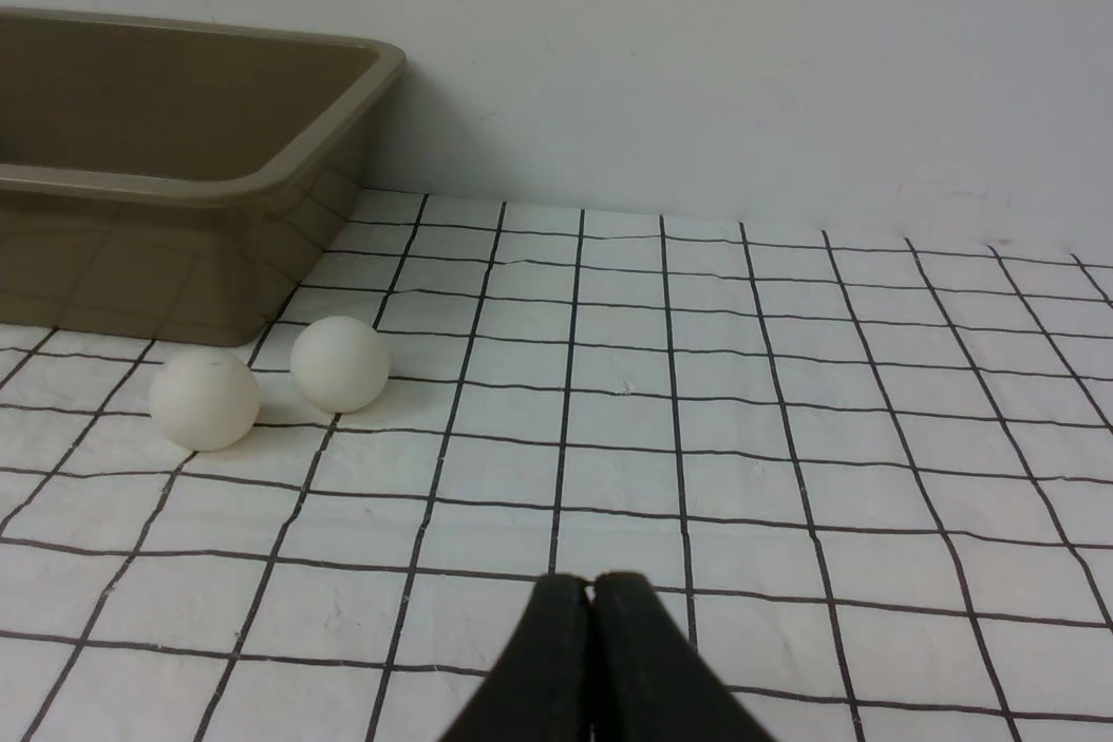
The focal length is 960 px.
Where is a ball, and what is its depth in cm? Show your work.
Position in the image: (204, 388)
Edges: (156, 375), (252, 423)
Size in pixels = sqrt((252 - 156)**2 + (423 - 375)**2) = 107 px
Actual size ~ 3.9 cm
Depth = focal length * actual size / size in pixels = 960 * 3.9 / 107 = 35.0 cm
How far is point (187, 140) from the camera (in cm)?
57.5
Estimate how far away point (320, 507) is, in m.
0.353
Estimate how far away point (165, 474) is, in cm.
36.6
